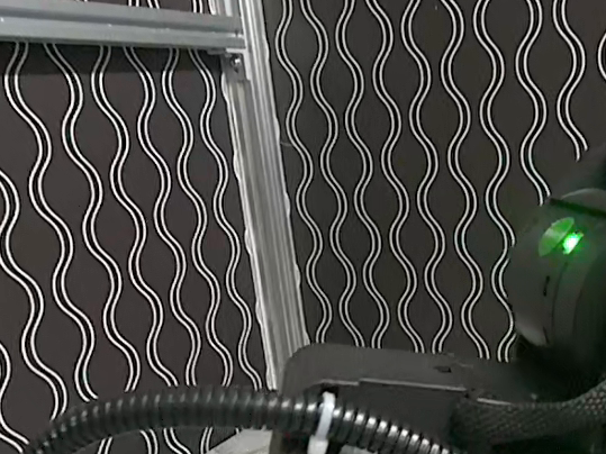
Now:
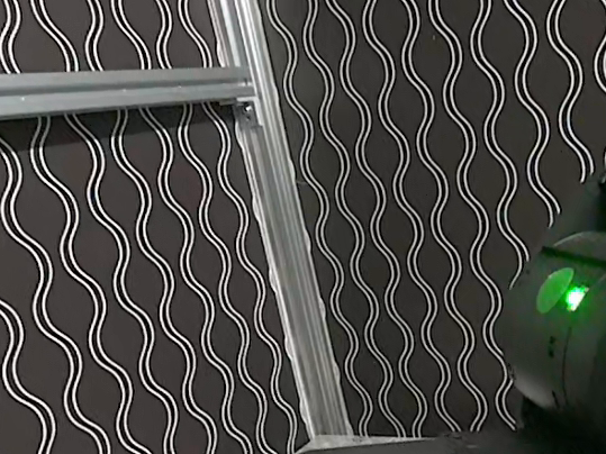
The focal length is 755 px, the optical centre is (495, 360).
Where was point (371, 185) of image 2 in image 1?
[359, 154]
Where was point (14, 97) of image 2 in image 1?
out of view
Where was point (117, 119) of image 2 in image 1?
[99, 55]
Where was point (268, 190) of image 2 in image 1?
[250, 148]
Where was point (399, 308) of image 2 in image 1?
[377, 282]
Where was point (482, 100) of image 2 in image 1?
[481, 77]
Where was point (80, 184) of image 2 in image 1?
[55, 118]
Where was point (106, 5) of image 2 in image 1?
out of view
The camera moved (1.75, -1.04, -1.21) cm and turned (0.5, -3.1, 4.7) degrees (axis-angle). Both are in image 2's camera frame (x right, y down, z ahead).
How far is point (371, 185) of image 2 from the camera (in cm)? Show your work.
Match in image 1: (359, 154)
Lens distortion: small, but non-square pixels can throw off triangulation
Depth by eye ≈ 85.8 cm
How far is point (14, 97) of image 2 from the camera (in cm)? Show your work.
Match in image 1: out of view, so can't triangulate
Depth by eye ≈ 60.7 cm
